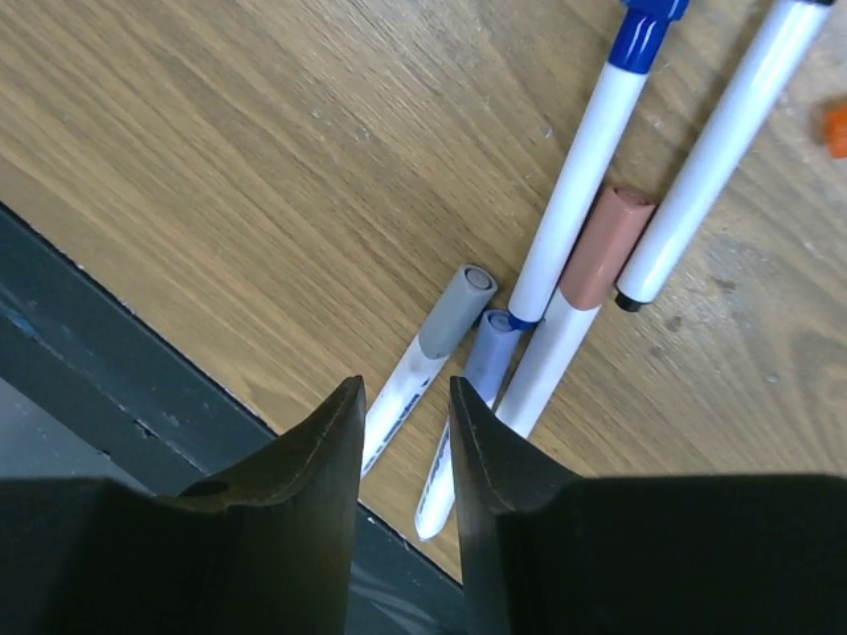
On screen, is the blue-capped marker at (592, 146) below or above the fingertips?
above

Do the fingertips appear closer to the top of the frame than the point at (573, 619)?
yes

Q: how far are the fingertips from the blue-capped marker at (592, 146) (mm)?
80 millimeters

